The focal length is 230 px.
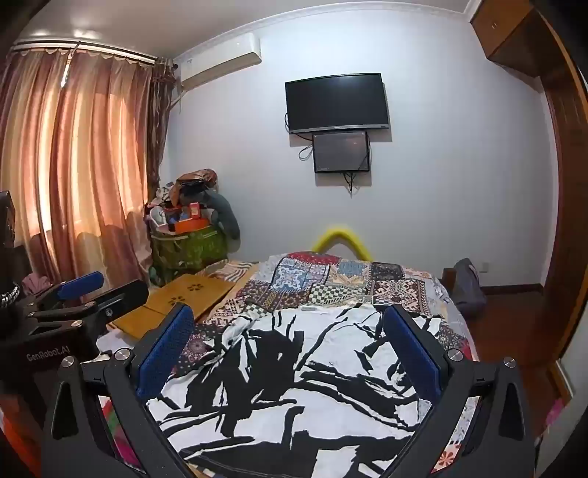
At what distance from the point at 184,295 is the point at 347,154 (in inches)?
51.68

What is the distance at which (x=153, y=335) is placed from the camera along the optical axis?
8.4cm

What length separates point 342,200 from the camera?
1.61 meters

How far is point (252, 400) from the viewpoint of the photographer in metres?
0.29

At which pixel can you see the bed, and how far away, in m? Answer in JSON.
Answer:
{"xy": [331, 276], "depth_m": 0.907}

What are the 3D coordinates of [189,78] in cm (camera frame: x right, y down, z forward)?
(-93.9, -158.3, 159.5)

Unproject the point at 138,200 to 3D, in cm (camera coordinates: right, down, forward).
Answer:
(-132.2, -38.4, 167.5)

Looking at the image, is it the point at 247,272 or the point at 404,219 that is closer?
the point at 247,272

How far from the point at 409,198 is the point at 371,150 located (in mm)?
437

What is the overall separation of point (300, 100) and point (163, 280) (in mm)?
1895

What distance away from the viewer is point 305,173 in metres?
1.65

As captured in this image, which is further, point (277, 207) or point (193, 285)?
point (277, 207)

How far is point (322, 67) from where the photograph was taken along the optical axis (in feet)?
4.41

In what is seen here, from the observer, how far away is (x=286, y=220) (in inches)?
70.89

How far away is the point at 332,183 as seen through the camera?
160.0 cm

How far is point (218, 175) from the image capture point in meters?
1.89

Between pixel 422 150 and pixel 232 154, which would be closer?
pixel 422 150

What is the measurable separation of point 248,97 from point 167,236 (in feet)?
4.38
